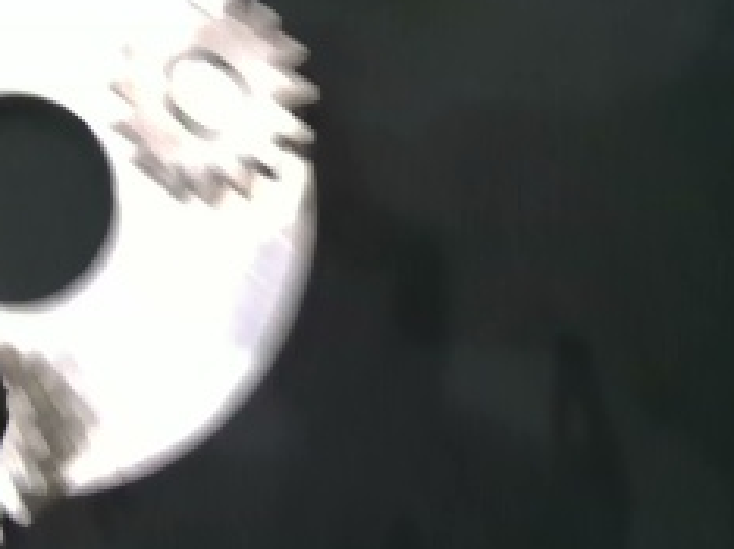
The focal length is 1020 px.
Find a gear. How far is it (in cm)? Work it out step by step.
Pixel: (211, 89)
Opposite edges: (137, 150), (305, 52)
Span in the image = √((305 - 137)² + (150 - 52)²) = 194 px
Real span ≈ 4.1 cm
Depth = focal length · real span / span in the image = 1020 · 4.1 / 194 = 21.6 cm
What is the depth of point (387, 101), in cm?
23.4
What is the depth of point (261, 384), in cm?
24.7
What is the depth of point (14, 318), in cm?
24.3
